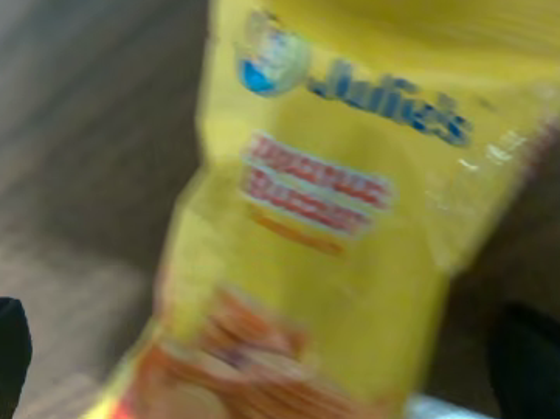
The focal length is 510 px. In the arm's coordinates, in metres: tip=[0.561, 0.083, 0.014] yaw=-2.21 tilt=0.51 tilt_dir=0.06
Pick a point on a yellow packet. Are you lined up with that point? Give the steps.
Yellow packet: at (397, 78)
Spot straight below the gripper: (249, 326)
Gap right in the image ≈ 0.026 m
Gap up in the image ≈ 0.045 m
Image right, in the arm's axes = (cos(yaw), sin(yaw)) = (cos(-2.21), sin(-2.21)) = (-0.597, -0.803)
Image up, in the arm's axes = (-sin(yaw), cos(yaw)) = (0.803, -0.597)
Move = gap right × image right + gap up × image up = 0.026 × (-0.597, -0.803) + 0.045 × (0.803, -0.597) = (0.021, -0.048) m
New position = tip + move = (0.561, 0.083) + (0.021, -0.048) = (0.582, 0.035) m
Length of the move = √(0.021² + (-0.048)²) = 0.052 m
Lined up (within 0.02 m)? 0.052 ≥ 0.02, so no
